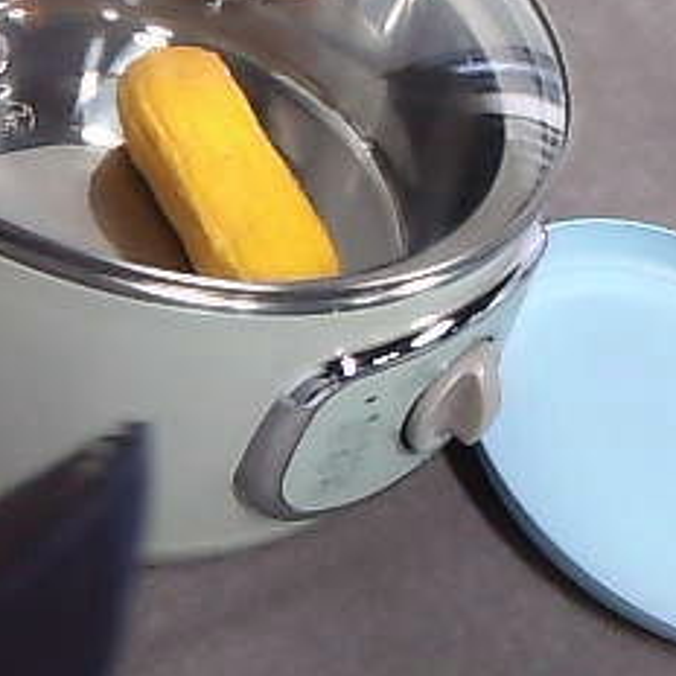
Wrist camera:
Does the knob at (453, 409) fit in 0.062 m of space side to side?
yes

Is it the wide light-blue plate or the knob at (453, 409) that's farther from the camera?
wide light-blue plate

